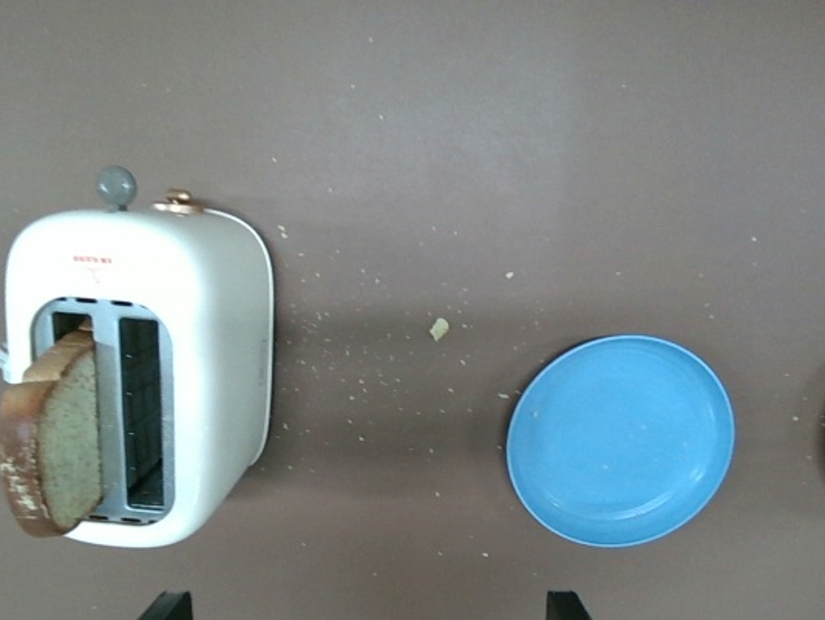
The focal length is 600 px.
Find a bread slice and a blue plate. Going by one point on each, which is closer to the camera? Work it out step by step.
Bread slice: at (50, 416), depth: about 32.5 cm
Blue plate: at (623, 429), depth: about 53.7 cm
Comparison: 32.5 < 53.7
Closer: bread slice
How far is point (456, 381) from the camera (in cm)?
53.4
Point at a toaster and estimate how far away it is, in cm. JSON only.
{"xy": [169, 282], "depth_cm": 35.5}
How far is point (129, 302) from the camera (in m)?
0.363
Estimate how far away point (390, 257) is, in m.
0.507
